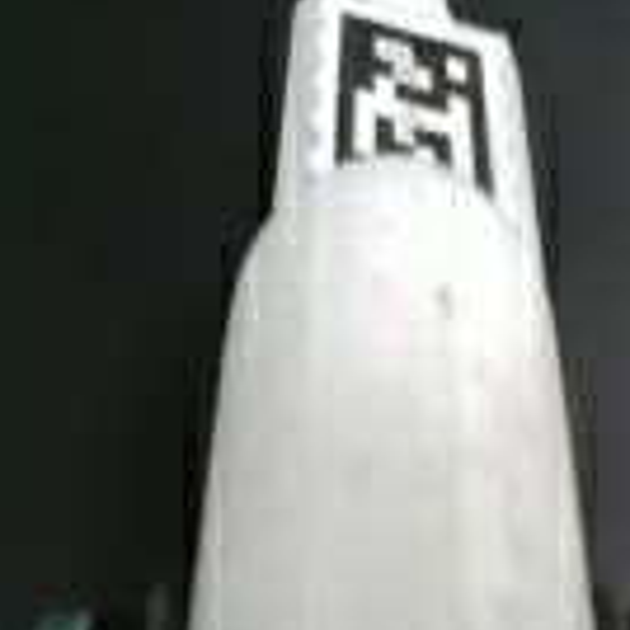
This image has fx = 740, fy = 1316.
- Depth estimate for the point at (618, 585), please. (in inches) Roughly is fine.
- 4 inches
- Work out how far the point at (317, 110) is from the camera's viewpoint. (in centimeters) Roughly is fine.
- 8 centimeters
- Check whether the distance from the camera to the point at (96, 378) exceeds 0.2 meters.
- no
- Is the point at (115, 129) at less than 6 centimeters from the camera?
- no
